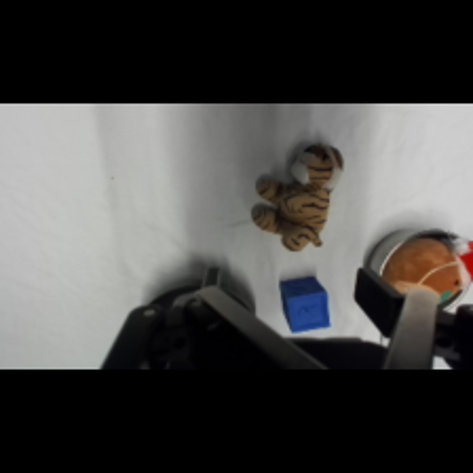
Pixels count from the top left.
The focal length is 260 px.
Question: Does the blue cube located at 305,300 span less than 1 inch in width? (yes/no)
Answer: No.

Question: vertically in the picture, does the tiger-striped toy located at 300,214 go down or up to reach the blue cube located at 305,300?
Answer: down

